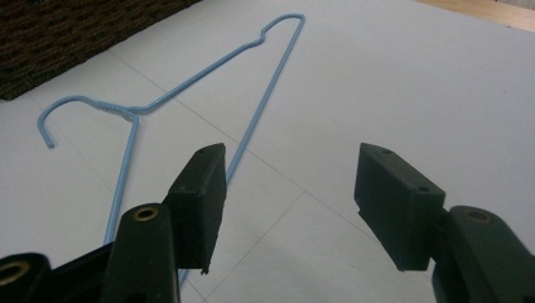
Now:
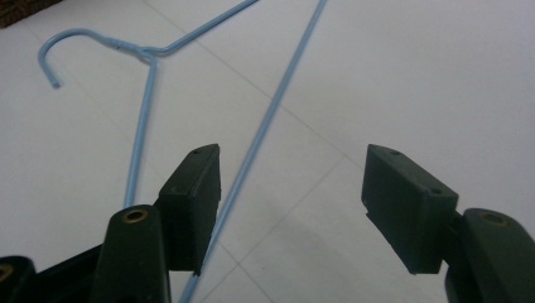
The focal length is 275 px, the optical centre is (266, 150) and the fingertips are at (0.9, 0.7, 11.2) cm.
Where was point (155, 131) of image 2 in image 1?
[135, 180]
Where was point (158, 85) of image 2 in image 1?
[139, 139]
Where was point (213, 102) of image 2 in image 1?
[188, 151]
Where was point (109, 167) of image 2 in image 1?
[91, 215]
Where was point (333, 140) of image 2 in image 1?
[295, 177]
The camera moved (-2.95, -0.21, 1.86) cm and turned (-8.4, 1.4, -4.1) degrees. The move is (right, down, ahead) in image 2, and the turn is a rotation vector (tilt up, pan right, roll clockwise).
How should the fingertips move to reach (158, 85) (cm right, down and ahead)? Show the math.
In image 1: (139, 139)
Lens distortion: small
Corrected for the turn = (139, 139) rotated by (8.4, -1.4, 4.1) degrees = (131, 88)
Parallax in x = 131 - 158 = -27 px
Pixels from centre = 131 - 266 = -135 px
Depth = (focal length · move right - pixels from centre · move ahead) / parallax = (275 · (-2.95) - (-135) · 1.86) / (-27) = (-811.25 - (-251.1)) / (-27) = -560.15 / (-27) = 20.7 cm
Right of the camera = (x - centre x) · depth / focal length = (158 - 266) · 20.7 / 275 = -8.1 cm
Down from the camera = (y - centre y) · depth / focal length = (85 - 150) · 20.7 / 275 = -4.9 cm
From the fingertips = (right, down, depth) - fingertips = (-8.1, -4.9, 20.7) - (0.9, 0.7, 11.2) = (-9.0, -5.6, 9.5) cm
Would closing now pinch that exact spot? no
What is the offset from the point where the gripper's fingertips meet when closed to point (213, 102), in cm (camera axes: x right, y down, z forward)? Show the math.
In image 1: (188, 151)
Lens distortion: small
Corrected for the turn = (188, 151) rotated by (8.4, -1.4, 4.1) degrees = (181, 104)
Parallax in x = 181 - 213 = -32 px
Pixels from centre = 181 - 266 = -85 px
Depth = (focal length · move right - pixels from centre · move ahead) / parallax = (275 · (-2.95) - (-85) · 1.86) / (-32) = (-811.25 - (-158.1)) / (-32) = -653.15 / (-32) = 20.4 cm
Right of the camera = (x - centre x) · depth / focal length = (213 - 266) · 20.4 / 275 = -3.9 cm
Down from the camera = (y - centre y) · depth / focal length = (102 - 150) · 20.4 / 275 = -3.6 cm
From the fingertips = (right, down, depth) - fingertips = (-3.9, -3.6, 20.4) - (0.9, 0.7, 11.2) = (-4.8, -4.3, 9.2) cm
Would closing now pinch that exact spot? no
